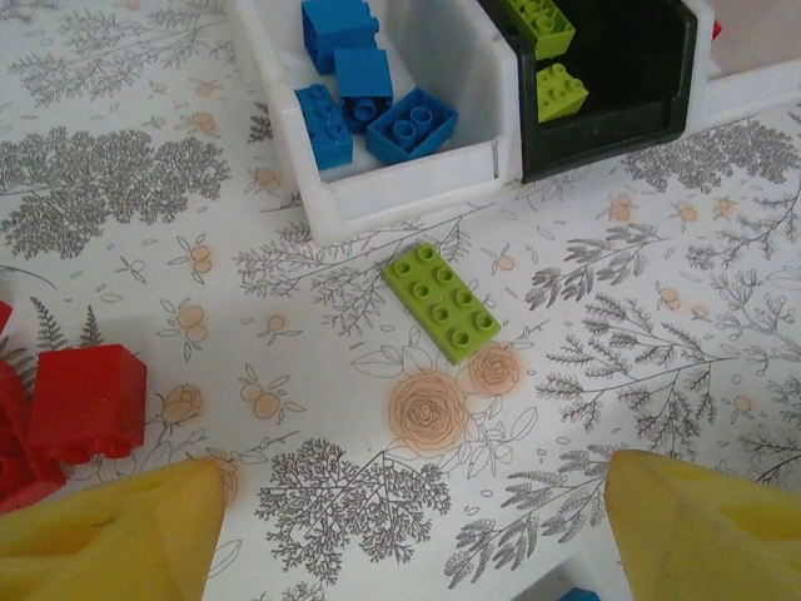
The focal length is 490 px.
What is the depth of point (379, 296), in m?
0.264
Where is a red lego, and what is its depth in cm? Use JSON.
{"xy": [85, 403], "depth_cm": 19.4}
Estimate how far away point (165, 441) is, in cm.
22.1
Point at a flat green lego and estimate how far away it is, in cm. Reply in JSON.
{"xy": [441, 301], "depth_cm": 25.6}
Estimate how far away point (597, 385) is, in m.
0.257
